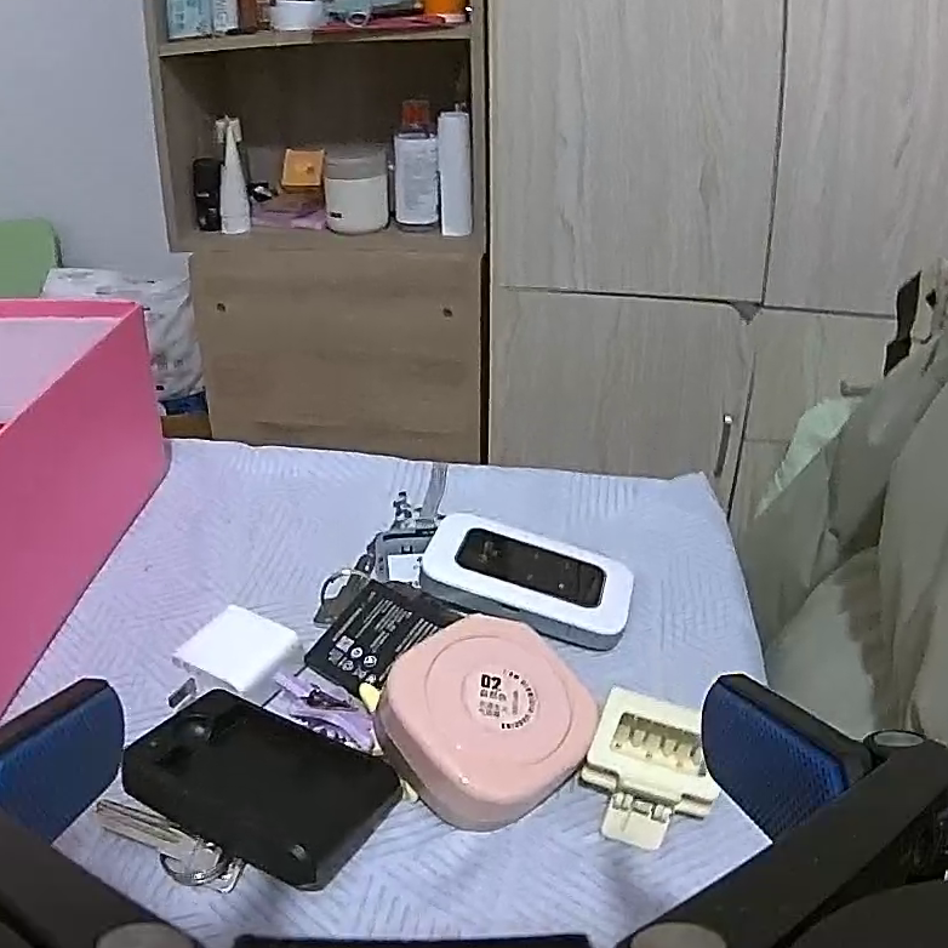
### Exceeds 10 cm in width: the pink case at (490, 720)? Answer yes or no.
No

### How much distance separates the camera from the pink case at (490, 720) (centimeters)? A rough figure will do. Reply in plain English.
The pink case at (490, 720) appears at a camera distance of 31 cm.

